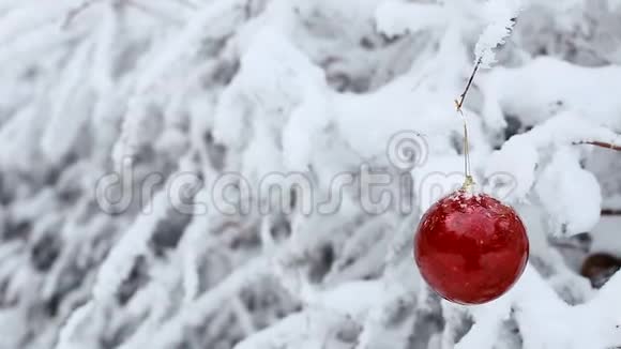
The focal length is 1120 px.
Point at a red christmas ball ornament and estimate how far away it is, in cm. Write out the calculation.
Position in the image: (470, 247)
Edges: (419, 224), (523, 271)
Span in pixels = √((523 - 419)² + (271 - 224)²) = 114 px
Actual span ≈ 6.0 cm
Depth = focal length · actual span / span in pixels = 1120 · 6.0 / 114 = 58.9 cm
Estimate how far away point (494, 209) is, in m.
0.59
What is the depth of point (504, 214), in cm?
59.3
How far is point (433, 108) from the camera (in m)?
0.79
